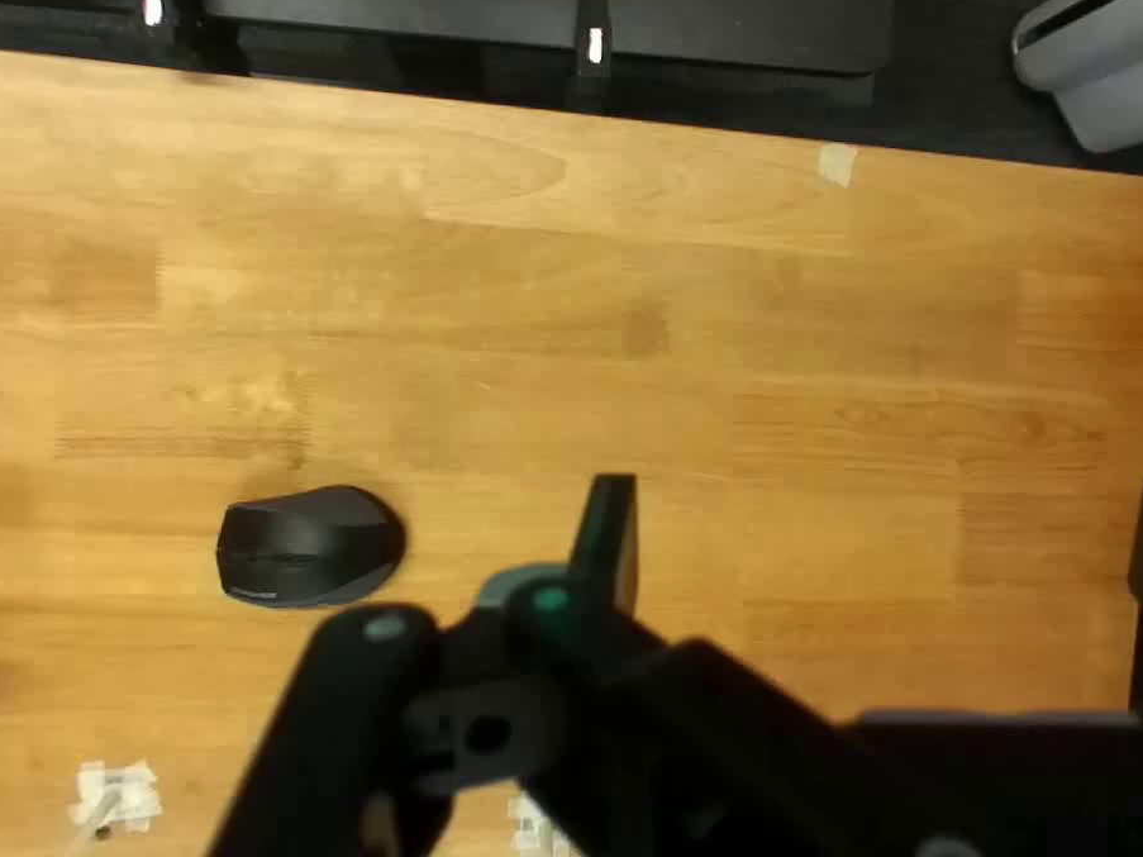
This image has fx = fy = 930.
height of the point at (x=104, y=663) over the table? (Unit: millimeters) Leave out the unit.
0
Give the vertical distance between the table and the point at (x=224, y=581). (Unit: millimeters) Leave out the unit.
22
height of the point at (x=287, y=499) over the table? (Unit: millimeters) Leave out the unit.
17
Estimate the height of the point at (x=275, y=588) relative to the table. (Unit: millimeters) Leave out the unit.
32
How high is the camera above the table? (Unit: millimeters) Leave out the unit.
582
